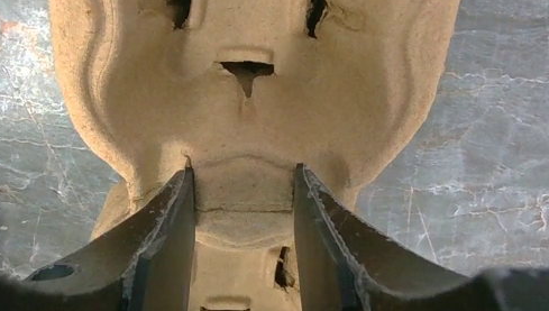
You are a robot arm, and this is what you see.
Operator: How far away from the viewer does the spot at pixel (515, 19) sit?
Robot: The z-distance from the camera to the spot at pixel (515, 19) is 22.0 centimeters.
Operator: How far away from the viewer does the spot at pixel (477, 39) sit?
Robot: The z-distance from the camera to the spot at pixel (477, 39) is 22.3 centimeters.
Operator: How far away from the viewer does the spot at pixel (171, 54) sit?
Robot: The z-distance from the camera to the spot at pixel (171, 54) is 15.9 centimeters.
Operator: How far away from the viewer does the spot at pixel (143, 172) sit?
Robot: The z-distance from the camera to the spot at pixel (143, 172) is 14.2 centimeters.
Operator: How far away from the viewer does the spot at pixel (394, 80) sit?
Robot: The z-distance from the camera to the spot at pixel (394, 80) is 13.8 centimeters.
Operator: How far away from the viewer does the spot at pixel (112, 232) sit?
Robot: The z-distance from the camera to the spot at pixel (112, 232) is 9.5 centimeters.
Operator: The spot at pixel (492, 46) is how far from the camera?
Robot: The distance from the camera to the spot at pixel (492, 46) is 22.5 centimeters.
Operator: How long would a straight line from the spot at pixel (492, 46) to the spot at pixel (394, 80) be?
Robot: The spot at pixel (492, 46) and the spot at pixel (394, 80) sit about 11.3 centimeters from each other.
